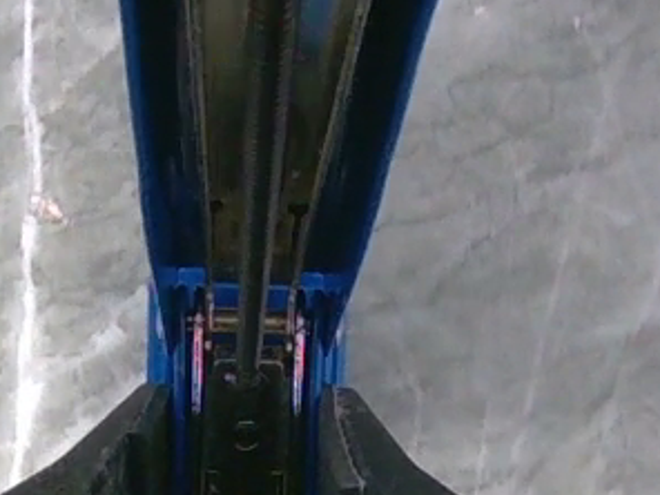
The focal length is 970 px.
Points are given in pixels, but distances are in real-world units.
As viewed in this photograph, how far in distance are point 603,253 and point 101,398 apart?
0.09 metres

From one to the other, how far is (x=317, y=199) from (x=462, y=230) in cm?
4.2

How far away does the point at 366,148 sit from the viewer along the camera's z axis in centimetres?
12.5

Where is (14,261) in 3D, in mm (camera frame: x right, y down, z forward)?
(-52, 2, 158)

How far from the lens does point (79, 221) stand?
0.16 metres

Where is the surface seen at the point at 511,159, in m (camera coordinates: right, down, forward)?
(0.030, -0.014, 0.162)

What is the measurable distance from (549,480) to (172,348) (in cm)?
7.6

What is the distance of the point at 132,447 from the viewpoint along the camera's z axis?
11.5 centimetres

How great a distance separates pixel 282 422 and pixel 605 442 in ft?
0.22

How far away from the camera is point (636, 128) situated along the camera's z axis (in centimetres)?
16.2

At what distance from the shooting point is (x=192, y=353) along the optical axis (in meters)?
0.13

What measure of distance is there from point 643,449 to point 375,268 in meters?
0.06

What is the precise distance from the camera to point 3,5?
0.15 m

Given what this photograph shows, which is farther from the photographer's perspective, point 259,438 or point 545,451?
point 545,451

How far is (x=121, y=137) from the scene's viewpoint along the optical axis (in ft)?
0.51

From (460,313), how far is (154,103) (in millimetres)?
72

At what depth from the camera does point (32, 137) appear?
6.10 inches

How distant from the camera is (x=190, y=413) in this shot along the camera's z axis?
13.5cm

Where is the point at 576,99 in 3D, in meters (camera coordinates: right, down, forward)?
(0.040, -0.024, 0.161)
